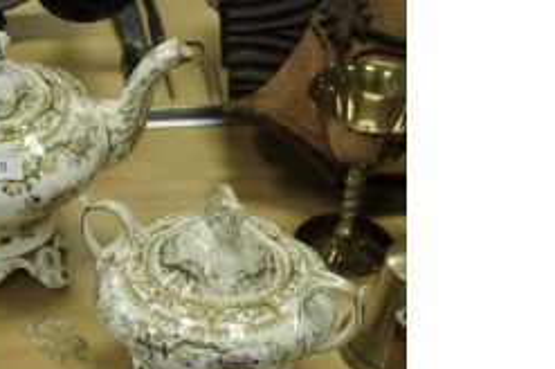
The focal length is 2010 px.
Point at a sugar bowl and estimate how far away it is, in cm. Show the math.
Pixel: (214, 309)
Endpoints: (84, 237), (335, 347)
Size in the image = sqrt((335 - 84)^2 + (347 - 237)^2) = 274 px
Real size ≈ 16.0 cm
Distance = focal length * real size / size in the image = 2010 * 16.0 / 274 = 117.4 cm
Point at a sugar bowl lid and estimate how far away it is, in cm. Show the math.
Pixel: (219, 262)
Endpoints: (131, 255), (315, 268)
Size in the image = sqrt((315 - 131)^2 + (268 - 255)^2) = 184 px
Real size ≈ 10.7 cm
Distance = focal length * real size / size in the image = 2010 * 10.7 / 184 = 116.9 cm
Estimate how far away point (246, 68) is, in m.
1.400
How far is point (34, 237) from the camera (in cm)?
130.5
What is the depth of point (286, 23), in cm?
139.1
